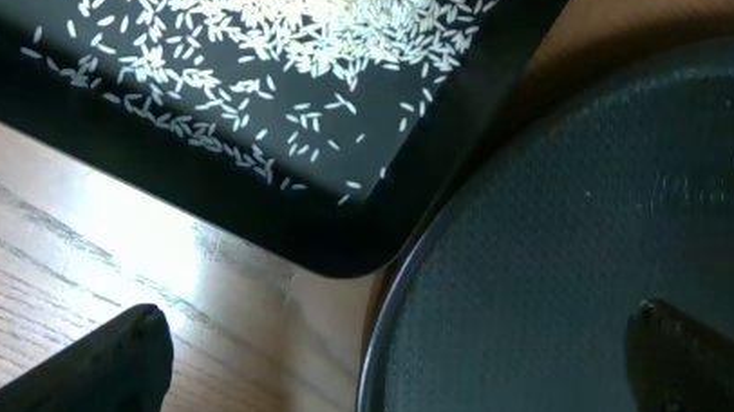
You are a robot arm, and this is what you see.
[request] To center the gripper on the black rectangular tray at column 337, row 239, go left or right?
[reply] Left
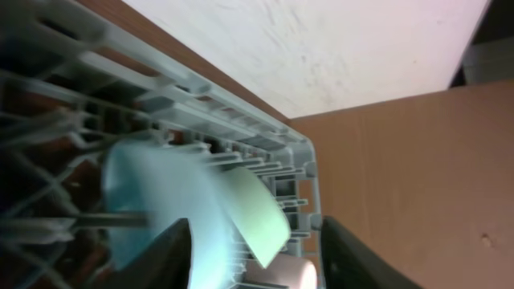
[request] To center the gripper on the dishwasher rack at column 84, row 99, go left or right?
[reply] Left
